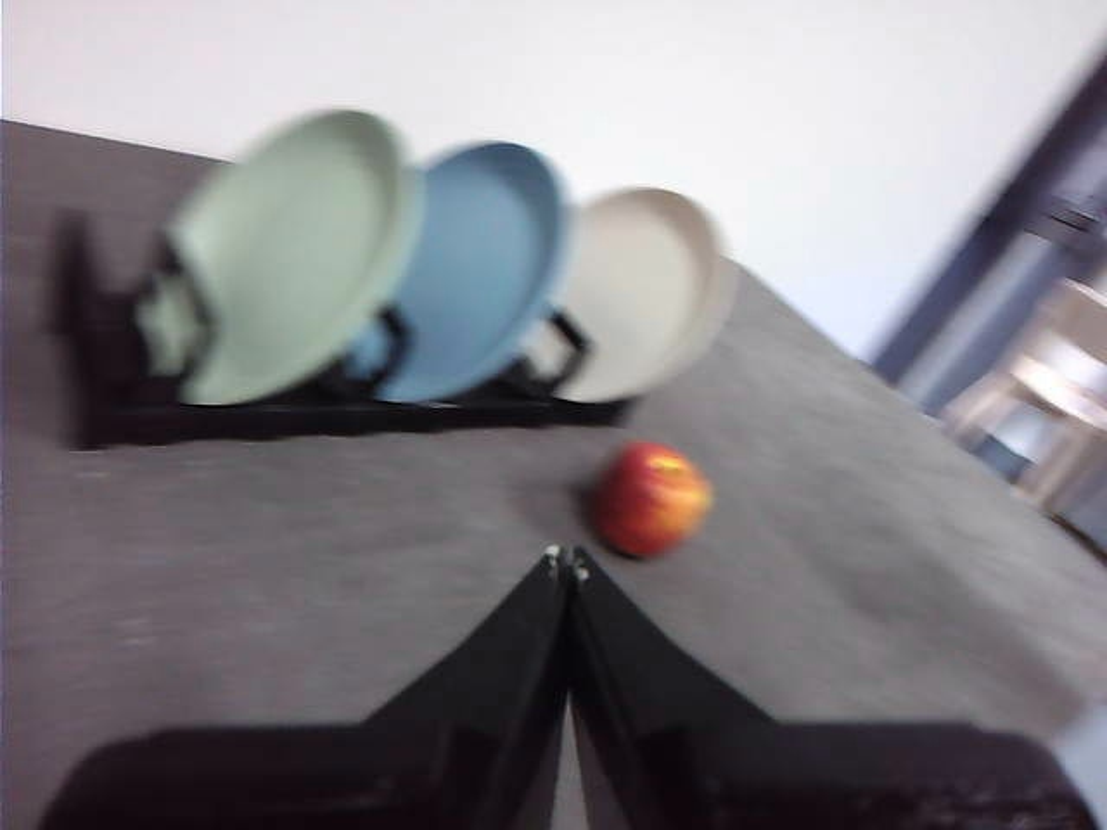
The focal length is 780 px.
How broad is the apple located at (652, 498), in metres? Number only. 0.08
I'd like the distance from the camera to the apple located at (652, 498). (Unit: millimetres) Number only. 509
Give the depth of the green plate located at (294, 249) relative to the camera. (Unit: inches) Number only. 20
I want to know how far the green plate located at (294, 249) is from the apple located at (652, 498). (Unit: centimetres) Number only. 28
